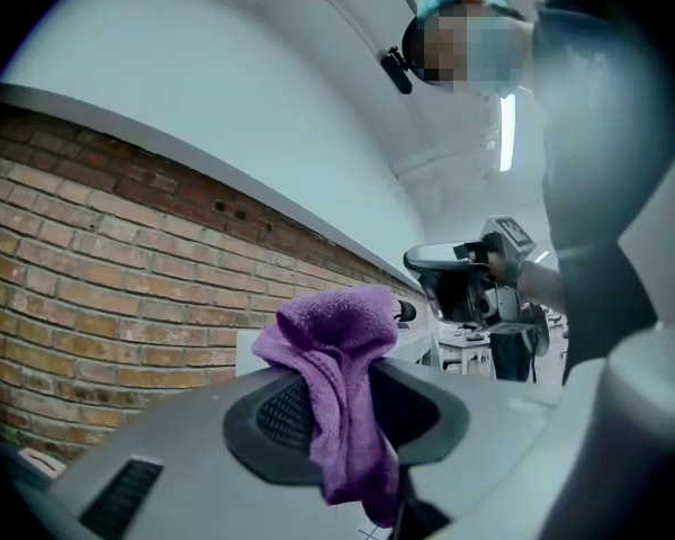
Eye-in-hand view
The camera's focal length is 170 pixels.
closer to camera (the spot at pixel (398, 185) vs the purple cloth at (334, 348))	The purple cloth at (334, 348).
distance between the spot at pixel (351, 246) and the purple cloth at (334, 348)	85 cm.
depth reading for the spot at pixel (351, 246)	92 cm.
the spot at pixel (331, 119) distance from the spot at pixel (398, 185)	140 cm.
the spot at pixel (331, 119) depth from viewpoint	91 cm.
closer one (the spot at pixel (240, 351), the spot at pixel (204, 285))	The spot at pixel (240, 351).
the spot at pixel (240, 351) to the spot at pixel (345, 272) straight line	75 cm.
